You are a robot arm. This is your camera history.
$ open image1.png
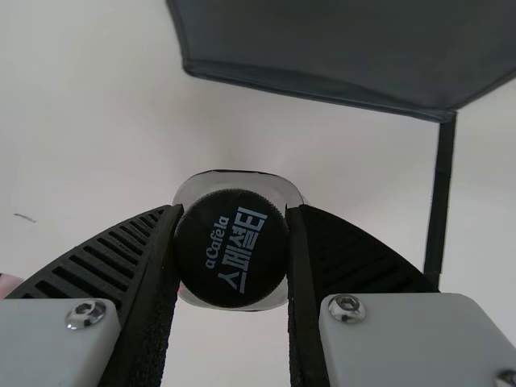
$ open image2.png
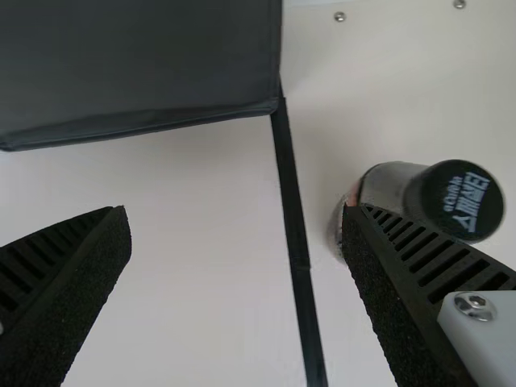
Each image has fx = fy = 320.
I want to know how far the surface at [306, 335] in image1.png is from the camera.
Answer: Close to 6.3 centimeters.
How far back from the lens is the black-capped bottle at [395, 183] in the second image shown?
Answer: Close to 17.1 centimeters.
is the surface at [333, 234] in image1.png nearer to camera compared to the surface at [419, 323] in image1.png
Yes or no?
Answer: no
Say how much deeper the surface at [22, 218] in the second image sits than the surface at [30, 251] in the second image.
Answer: My estimate is 22.6 centimeters.
